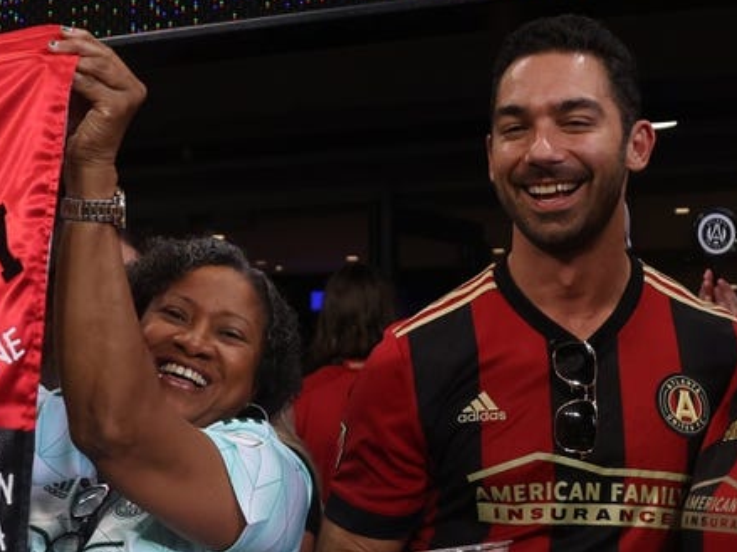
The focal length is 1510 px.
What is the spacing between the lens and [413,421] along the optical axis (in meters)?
2.08

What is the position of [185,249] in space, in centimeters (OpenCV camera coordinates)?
(-25, -4, 207)

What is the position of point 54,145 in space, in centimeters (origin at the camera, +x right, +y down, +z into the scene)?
(-31, -13, 146)

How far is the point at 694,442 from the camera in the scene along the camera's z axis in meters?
1.99

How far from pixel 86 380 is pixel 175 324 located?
19.3 inches

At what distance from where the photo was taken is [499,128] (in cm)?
219

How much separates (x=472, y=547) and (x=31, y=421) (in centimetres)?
57

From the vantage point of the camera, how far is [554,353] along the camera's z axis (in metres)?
2.07

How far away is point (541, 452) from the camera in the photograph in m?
2.01

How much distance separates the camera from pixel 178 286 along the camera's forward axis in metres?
2.04

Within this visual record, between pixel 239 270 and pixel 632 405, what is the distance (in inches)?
21.7

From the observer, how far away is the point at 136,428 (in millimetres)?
1553

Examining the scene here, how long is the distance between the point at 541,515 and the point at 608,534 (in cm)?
9

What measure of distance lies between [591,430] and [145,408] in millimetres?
690

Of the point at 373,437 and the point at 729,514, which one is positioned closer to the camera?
the point at 729,514

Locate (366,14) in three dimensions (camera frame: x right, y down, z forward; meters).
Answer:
(-0.01, -0.63, 3.72)

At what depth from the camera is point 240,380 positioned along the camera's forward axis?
201 cm

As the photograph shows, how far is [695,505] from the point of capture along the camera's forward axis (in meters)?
1.78

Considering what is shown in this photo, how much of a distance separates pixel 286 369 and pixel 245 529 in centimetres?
46
